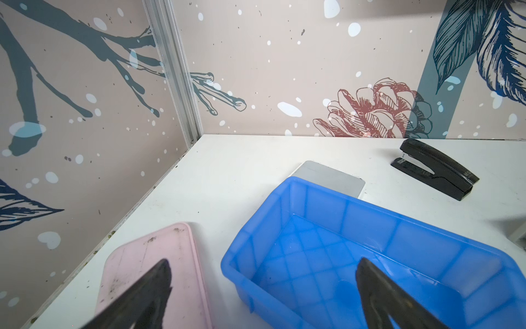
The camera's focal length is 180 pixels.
[request] Could you work out the 3D offset from the gripper's fingertips to the black stapler? Three numbers please, in centimetres, along the camera axes: x right, y down, z forward.
[reply] (27.4, -2.6, 17.1)
